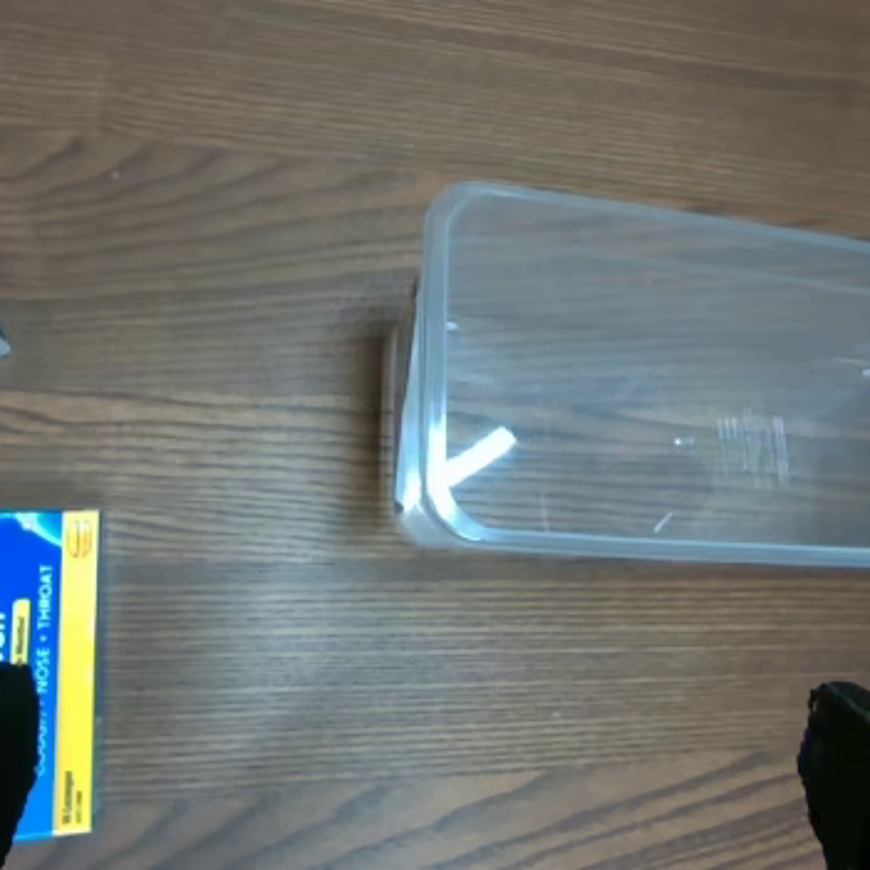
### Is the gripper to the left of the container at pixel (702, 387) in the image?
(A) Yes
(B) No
(A)

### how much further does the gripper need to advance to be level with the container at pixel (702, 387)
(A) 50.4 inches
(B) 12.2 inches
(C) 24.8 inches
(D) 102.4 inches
(B)

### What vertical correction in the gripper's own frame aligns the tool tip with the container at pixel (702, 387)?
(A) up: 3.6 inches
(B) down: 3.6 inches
(B)

